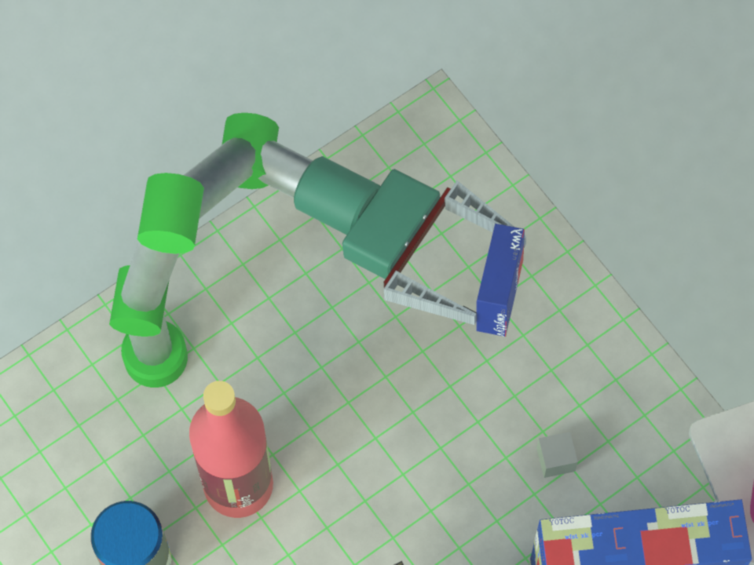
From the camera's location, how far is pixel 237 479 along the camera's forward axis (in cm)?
224.5

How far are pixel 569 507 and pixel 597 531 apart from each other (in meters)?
0.335

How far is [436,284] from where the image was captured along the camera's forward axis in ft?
8.128

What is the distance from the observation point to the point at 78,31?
352.7cm

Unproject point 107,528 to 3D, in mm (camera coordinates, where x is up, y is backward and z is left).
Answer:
(-253, -2261, 277)

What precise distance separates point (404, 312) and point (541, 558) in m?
0.471

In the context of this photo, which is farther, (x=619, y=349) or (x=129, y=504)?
(x=619, y=349)

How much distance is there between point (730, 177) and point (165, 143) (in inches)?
34.75

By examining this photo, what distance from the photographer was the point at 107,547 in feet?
7.396

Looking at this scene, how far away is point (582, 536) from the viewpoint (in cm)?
204.5

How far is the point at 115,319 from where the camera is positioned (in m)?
2.255

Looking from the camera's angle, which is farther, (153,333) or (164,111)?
(164,111)

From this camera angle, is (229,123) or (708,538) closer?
(708,538)

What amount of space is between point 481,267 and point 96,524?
1.748ft

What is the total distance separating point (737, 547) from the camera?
2.041 metres

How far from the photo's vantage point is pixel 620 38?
352.0cm

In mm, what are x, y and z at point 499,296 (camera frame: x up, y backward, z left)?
(-13, -2065, -114)

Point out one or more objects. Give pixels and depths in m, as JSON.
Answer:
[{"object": "bottle", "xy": [231, 453], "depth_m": 2.190}]
